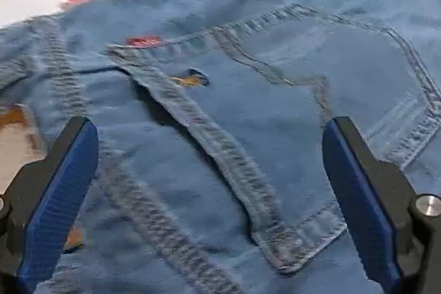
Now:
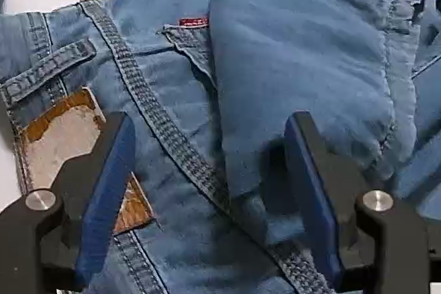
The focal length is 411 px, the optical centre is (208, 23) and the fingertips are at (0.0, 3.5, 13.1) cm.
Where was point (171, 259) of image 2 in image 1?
[95, 287]
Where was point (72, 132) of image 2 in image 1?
[7, 149]
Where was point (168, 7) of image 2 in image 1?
[119, 26]
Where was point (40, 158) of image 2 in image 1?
out of view
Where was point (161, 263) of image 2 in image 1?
[84, 290]
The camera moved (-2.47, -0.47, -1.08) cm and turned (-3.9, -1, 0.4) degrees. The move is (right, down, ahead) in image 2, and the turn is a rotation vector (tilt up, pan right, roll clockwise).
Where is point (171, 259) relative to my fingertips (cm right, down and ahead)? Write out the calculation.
Match in image 1: (95, 287)
Lens distortion: too large to triangulate
Depth ≈ 14.4 cm
Right of the camera ≈ -1.5 cm
Down from the camera ≈ 9.4 cm
Offset = (right, down, depth) - fingertips = (-1.5, 9.4, 14.4) - (0.0, 3.5, 13.1) = (-1.5, 5.9, 1.3) cm
Between the fingers? no
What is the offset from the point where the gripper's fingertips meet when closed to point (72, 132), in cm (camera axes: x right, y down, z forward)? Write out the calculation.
Match in image 1: (7, 149)
Lens distortion: too large to triangulate
Depth ≈ 18.3 cm
Right of the camera ≈ -6.5 cm
Down from the camera ≈ 5.2 cm
Offset = (right, down, depth) - fingertips = (-6.5, 5.2, 18.3) - (0.0, 3.5, 13.1) = (-6.5, 1.7, 5.2) cm
Between the fingers? no
